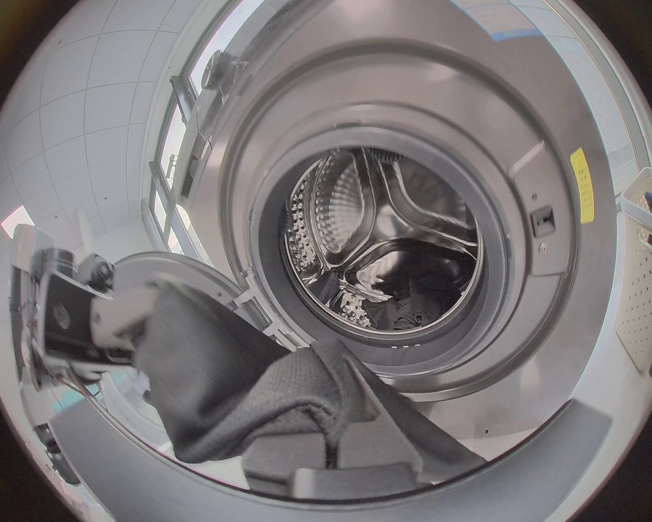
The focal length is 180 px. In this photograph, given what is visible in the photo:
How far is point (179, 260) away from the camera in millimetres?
252

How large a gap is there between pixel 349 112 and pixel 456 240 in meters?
0.382

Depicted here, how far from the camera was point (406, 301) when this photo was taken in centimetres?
37.3

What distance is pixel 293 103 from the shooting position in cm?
13.7

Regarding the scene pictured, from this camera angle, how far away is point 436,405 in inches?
8.28

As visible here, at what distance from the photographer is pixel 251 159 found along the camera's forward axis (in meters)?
0.193

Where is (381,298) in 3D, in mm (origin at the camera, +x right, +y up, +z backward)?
(174, -118, -541)

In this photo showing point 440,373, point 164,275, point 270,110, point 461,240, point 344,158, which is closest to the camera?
point 270,110

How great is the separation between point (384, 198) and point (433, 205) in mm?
115

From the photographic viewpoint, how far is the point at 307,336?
287mm

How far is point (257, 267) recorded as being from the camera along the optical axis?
26.7 centimetres

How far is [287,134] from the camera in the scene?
158 mm

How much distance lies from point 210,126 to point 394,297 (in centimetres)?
55.5

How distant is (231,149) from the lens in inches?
7.49

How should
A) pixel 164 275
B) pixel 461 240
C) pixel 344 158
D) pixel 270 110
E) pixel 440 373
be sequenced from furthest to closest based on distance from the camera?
pixel 344 158 > pixel 461 240 > pixel 164 275 > pixel 440 373 > pixel 270 110

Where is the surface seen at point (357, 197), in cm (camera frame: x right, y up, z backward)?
(8.1, 16.7, -44.5)

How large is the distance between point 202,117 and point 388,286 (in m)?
0.581

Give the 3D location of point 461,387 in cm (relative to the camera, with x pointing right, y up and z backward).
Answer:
(19.1, -18.0, -17.8)

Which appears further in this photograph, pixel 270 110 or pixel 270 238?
pixel 270 238

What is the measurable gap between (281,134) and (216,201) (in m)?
0.161

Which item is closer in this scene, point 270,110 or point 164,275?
point 270,110

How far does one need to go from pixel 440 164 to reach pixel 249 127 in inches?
8.06
